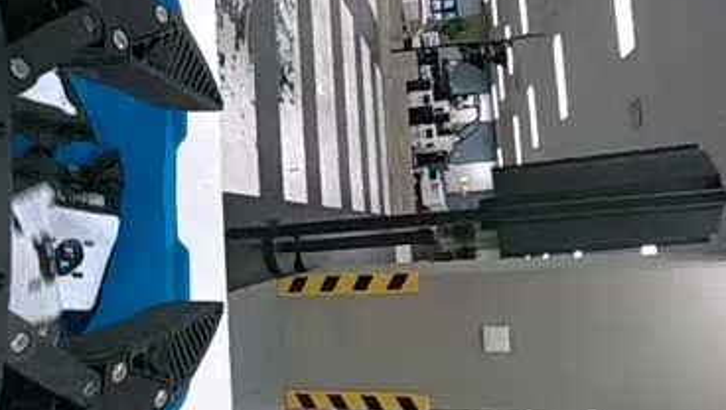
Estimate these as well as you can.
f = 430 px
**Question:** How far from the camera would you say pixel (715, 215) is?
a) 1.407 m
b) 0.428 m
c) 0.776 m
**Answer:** a

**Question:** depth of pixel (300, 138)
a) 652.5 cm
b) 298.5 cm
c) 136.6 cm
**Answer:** b

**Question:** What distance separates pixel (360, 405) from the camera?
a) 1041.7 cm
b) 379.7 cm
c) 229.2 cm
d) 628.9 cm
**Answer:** c

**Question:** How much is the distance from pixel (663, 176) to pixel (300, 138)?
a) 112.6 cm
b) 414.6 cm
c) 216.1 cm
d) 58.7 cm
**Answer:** c

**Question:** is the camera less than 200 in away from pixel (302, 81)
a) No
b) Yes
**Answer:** b

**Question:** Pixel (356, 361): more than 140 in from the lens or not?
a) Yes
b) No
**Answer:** b

